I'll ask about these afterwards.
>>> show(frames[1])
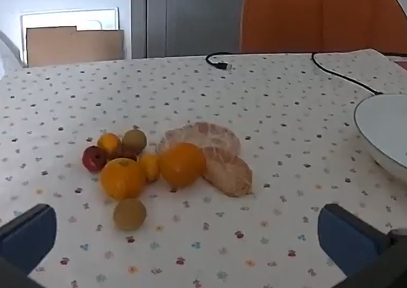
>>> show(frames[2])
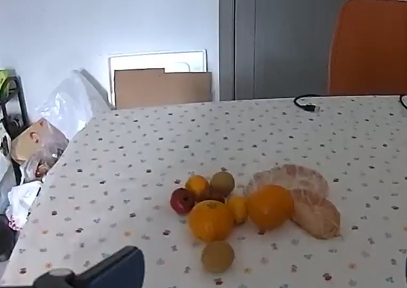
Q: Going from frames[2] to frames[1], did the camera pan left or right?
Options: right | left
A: right
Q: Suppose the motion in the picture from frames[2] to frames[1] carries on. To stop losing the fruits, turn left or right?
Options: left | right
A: left
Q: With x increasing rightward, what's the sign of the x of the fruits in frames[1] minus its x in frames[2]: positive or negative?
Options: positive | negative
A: negative
